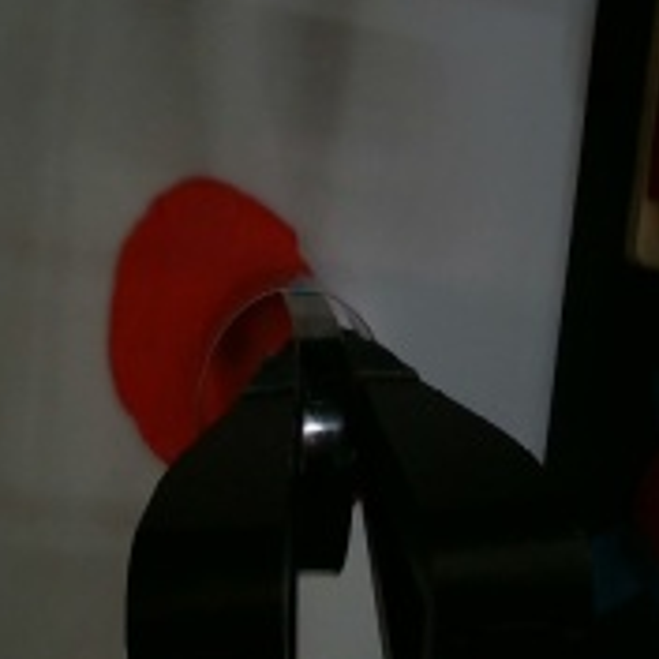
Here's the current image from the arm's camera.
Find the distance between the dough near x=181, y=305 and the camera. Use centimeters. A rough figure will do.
21 cm

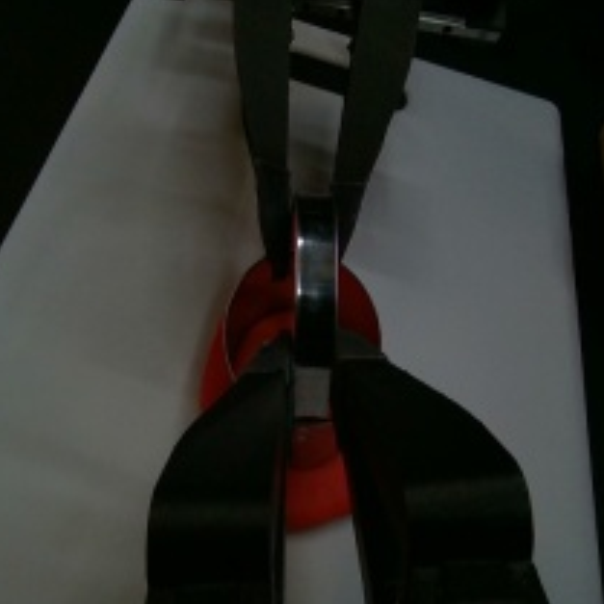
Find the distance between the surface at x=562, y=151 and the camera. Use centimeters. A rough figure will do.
28 cm

